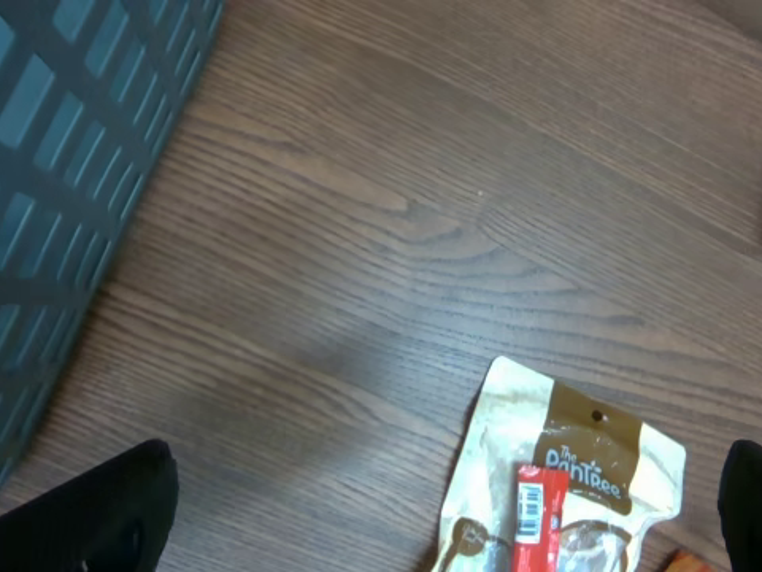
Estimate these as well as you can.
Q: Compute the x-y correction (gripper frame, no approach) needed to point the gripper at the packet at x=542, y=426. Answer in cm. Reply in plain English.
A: The in-plane displacement from the gripper axis to the packet at x=542, y=426 amounts to 6.5 centimetres to the right and 14.9 centimetres down.
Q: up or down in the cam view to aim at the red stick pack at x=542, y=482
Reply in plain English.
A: It has to go down to point at the red stick pack at x=542, y=482.
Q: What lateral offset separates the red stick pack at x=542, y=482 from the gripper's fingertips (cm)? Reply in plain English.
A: 6.1 centimetres to the right to line up with the red stick pack at x=542, y=482.
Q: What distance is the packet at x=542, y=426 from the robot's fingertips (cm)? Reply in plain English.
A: Roughly 24.4 centimetres.
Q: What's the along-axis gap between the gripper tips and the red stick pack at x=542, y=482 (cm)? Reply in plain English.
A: Something like 15.2 centimetres.
